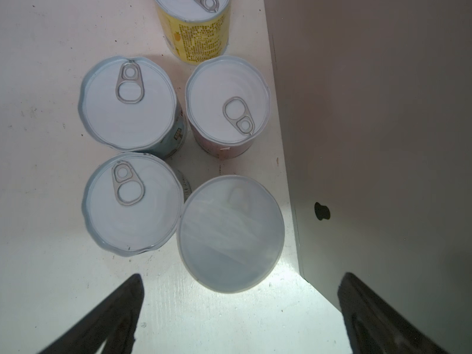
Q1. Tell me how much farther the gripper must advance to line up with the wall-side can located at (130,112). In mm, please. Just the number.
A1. 103

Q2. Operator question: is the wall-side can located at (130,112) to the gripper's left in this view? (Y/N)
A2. Y

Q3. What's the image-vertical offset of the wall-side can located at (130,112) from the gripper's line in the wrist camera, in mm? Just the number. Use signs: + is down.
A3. -57

